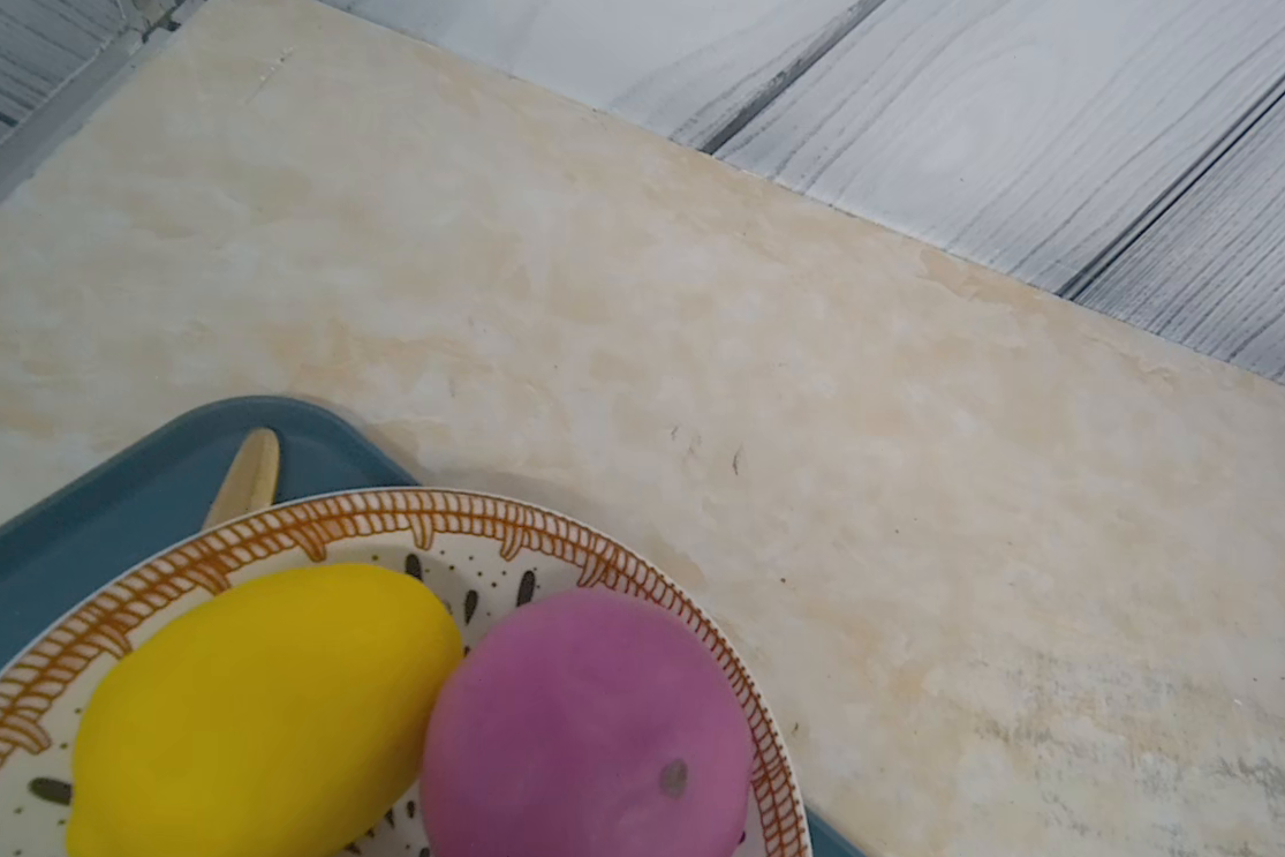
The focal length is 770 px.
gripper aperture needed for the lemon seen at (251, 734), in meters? The lemon seen at (251, 734): about 0.062 m.
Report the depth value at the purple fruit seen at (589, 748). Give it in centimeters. Roughly 16.8 cm from the viewpoint.
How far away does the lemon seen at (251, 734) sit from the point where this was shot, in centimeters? Its depth is about 17.1 cm.
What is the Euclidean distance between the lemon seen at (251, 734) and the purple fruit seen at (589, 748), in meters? That's roughly 0.076 m.
